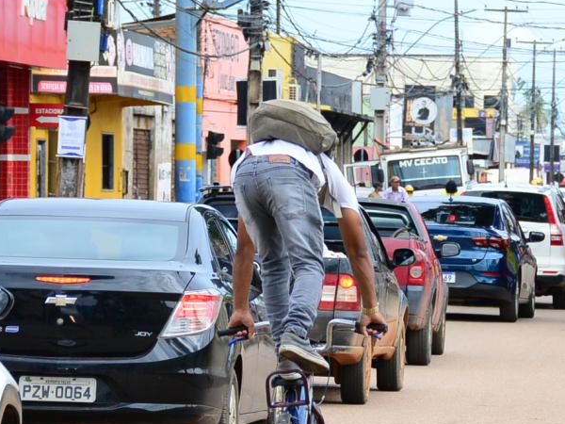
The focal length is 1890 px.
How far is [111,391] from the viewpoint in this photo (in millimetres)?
11278

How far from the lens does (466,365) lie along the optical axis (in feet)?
66.4

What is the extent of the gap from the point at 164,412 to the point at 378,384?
620cm

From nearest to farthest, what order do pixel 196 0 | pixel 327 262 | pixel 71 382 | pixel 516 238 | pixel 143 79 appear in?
pixel 71 382 < pixel 327 262 < pixel 516 238 < pixel 196 0 < pixel 143 79

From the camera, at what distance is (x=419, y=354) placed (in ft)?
65.9

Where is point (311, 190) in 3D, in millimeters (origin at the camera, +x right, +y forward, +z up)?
(126, 8245, 92)

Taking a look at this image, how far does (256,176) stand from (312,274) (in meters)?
0.48

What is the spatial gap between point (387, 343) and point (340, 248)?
148 centimetres

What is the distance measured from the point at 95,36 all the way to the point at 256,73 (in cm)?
1224

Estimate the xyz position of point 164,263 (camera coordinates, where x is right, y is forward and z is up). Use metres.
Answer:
(-0.72, 11.67, -0.32)

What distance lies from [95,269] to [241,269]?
3.19 metres

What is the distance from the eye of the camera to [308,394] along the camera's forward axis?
8.13 metres

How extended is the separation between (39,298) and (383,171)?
123 feet

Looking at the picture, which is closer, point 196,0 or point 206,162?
point 196,0

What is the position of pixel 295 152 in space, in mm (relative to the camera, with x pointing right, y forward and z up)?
(56, 8198, 259)

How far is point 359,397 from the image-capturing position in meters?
16.1

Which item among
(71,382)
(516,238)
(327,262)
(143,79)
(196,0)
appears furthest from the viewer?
(143,79)

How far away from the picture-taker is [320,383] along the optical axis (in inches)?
691

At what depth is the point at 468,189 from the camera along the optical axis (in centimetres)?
3943

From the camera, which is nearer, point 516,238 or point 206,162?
point 516,238

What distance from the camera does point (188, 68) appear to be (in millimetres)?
37650

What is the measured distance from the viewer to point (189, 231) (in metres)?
12.1

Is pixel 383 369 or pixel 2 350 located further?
pixel 383 369
